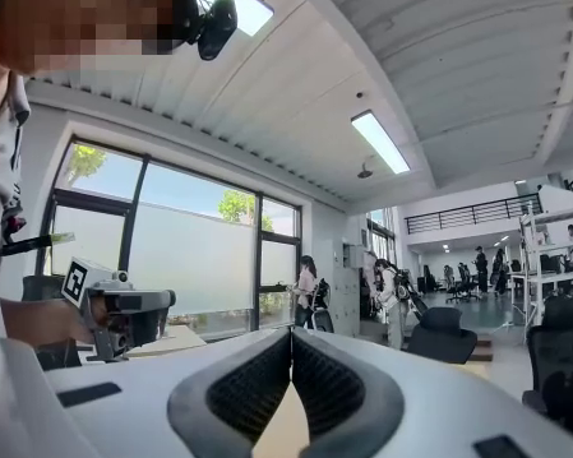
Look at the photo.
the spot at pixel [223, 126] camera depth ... 2.00m
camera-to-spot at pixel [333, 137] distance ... 2.15m
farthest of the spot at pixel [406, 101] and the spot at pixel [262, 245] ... The spot at pixel [262, 245]
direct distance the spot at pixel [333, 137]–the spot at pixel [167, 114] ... 1.88m
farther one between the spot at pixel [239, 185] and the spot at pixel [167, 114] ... The spot at pixel [239, 185]
